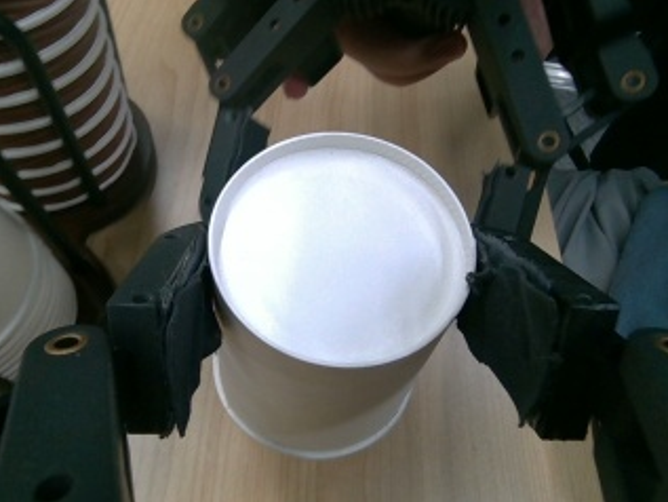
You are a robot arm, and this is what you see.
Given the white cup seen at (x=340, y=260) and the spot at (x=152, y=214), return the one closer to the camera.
The white cup seen at (x=340, y=260)
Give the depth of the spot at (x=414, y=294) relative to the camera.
9.3 centimetres
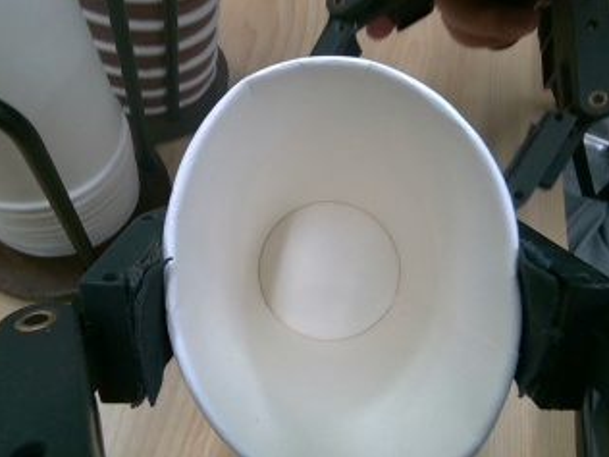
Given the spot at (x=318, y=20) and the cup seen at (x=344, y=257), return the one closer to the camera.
The cup seen at (x=344, y=257)
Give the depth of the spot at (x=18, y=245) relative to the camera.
18.1 centimetres
